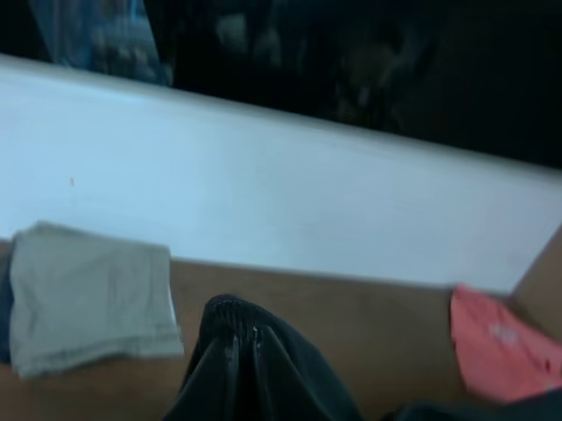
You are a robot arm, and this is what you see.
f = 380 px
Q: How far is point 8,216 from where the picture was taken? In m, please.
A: 0.754 m.
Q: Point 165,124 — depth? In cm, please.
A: 73.6 cm.
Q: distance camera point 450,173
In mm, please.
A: 942 mm.
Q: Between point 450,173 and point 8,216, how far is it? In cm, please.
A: 100.2 cm.
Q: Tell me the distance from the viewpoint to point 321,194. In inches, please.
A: 35.1 in.
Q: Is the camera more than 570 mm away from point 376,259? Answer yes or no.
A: Yes.
